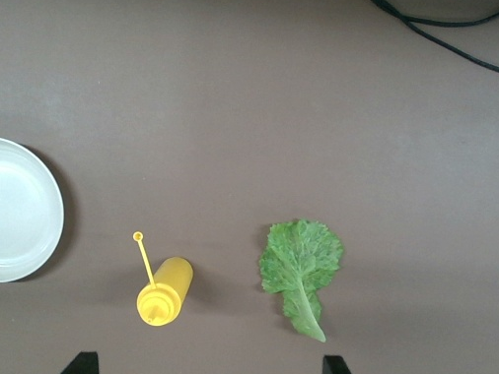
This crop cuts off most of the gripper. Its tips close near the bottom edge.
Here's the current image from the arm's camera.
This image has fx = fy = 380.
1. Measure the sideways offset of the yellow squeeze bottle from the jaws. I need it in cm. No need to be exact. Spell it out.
Seven centimetres left.
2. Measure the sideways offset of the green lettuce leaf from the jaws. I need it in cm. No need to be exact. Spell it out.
Ten centimetres right.
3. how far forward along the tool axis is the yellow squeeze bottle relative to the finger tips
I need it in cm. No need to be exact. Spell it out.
Twenty-three centimetres.
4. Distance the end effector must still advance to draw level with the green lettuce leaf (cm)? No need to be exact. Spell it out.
Thirty-six centimetres.
